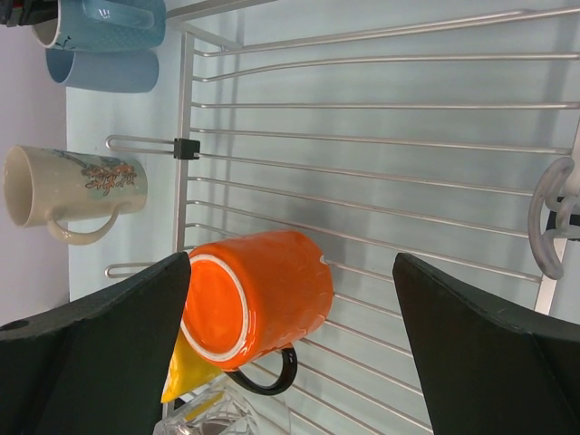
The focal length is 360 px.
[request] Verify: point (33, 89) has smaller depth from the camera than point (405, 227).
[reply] no
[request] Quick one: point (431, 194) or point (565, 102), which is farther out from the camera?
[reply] point (431, 194)
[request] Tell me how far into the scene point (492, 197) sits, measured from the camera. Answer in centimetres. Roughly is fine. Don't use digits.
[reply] twenty-four centimetres
